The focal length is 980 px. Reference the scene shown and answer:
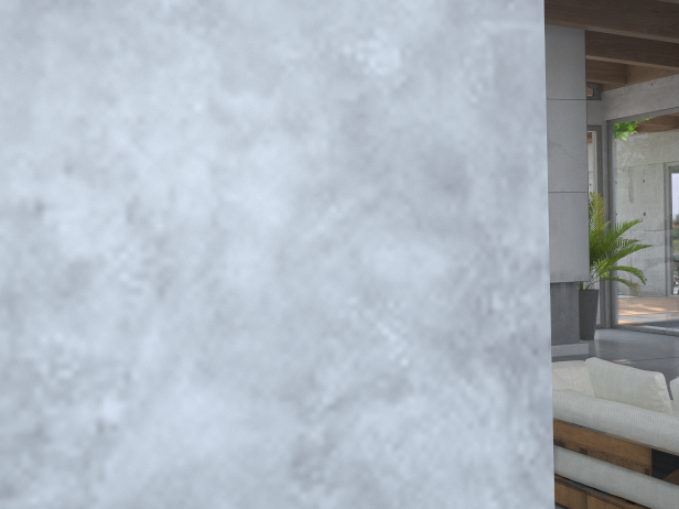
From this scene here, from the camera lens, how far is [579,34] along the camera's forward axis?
10395 millimetres

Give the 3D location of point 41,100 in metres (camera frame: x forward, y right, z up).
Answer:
(0.54, -0.17, 0.09)

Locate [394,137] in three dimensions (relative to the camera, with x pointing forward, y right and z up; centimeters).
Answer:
(62, 3, 7)

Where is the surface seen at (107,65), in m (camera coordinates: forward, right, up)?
(0.55, -0.13, 0.11)

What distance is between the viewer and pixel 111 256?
0.55 metres

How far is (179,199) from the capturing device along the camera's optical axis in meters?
0.57

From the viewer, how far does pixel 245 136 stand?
58cm

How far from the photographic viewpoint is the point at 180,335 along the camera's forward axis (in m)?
0.57

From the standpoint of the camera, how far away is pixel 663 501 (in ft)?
13.3

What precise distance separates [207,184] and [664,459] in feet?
12.5

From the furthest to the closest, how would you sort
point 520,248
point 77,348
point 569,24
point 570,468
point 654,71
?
point 654,71, point 569,24, point 570,468, point 520,248, point 77,348

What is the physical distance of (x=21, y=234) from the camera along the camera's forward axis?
0.54m

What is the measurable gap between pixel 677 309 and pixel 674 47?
308 centimetres

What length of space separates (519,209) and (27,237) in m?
0.32

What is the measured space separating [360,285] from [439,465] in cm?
13

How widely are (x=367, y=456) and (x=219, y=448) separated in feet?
0.32

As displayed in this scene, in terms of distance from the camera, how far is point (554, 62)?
33.8ft

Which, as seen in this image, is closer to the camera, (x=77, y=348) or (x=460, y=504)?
(x=77, y=348)

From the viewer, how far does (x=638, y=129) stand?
12.5 m

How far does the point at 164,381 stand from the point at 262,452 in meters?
0.08

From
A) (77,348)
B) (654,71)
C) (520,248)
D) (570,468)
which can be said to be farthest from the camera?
(654,71)

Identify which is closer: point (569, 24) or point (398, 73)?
point (398, 73)
